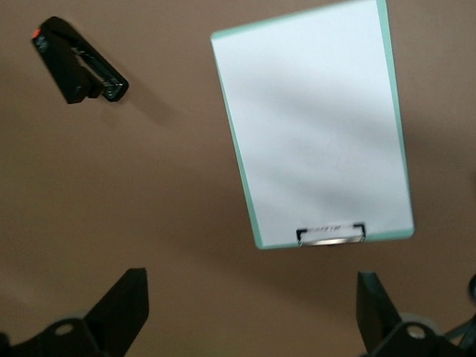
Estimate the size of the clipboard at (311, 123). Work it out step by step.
Physical span ≈ 30.9 cm
Edge pixels: (297, 13), (327, 243)
Span in the image = √((327 − 297)² + (243 − 13)²) = 232 px
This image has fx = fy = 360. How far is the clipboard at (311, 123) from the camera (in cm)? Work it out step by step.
Depth = focal length × physical span / span in the image = 360 × 30.9 / 232 = 47.9 cm
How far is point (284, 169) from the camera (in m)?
0.490
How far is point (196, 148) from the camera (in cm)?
51.1
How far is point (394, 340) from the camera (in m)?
0.102
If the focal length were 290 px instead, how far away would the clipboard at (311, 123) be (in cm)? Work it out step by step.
Depth = focal length × physical span / span in the image = 290 × 30.9 / 232 = 38.6 cm
